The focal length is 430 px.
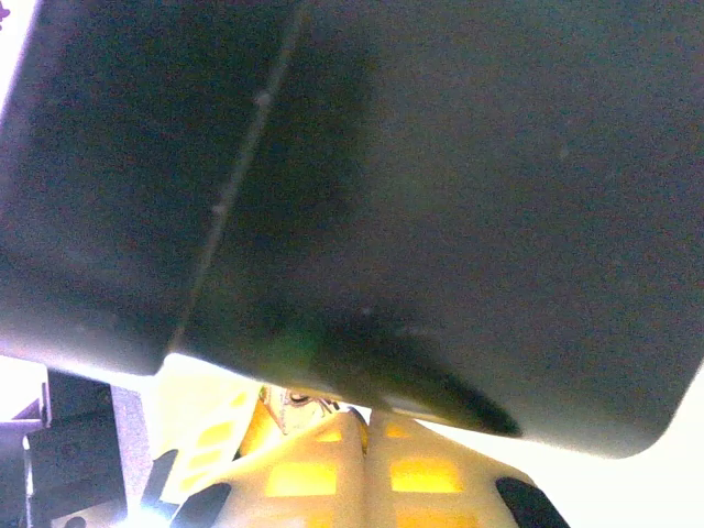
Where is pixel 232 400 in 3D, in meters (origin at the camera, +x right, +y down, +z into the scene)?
(-0.031, 0.034, 0.108)

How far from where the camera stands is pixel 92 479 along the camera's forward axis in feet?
0.464

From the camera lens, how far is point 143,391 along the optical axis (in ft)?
0.360

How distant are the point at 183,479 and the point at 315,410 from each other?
41 millimetres

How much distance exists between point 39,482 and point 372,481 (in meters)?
0.131

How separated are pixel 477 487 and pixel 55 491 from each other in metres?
0.143

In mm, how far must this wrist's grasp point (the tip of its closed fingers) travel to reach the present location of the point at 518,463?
82

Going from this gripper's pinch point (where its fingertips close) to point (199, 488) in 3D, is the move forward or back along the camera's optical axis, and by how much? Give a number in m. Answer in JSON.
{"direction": "back", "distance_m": 0.030}

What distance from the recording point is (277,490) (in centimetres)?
6.9

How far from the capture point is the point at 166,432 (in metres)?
0.106

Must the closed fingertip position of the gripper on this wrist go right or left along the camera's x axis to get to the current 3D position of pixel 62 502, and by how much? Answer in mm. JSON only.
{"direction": "left", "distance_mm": 96}

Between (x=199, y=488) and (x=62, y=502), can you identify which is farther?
(x=62, y=502)

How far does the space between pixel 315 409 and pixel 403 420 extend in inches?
2.17

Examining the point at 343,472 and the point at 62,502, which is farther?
the point at 62,502

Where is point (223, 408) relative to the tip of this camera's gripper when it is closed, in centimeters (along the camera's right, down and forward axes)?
(-3.5, 0.0, 1.5)

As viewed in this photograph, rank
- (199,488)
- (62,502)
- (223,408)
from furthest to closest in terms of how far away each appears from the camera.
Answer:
(62,502) > (223,408) > (199,488)

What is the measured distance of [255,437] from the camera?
0.130 m

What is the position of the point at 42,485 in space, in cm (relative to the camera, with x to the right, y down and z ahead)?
(-10.0, 7.1, 13.6)

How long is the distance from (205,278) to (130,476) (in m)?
0.093

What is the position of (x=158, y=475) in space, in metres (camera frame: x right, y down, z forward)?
(-0.051, 0.055, 0.110)

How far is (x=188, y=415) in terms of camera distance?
0.349ft

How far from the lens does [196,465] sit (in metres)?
0.118

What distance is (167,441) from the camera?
0.344 ft

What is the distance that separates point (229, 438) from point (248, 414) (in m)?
0.010

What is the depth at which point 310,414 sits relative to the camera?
131 millimetres

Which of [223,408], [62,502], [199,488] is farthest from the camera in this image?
[62,502]
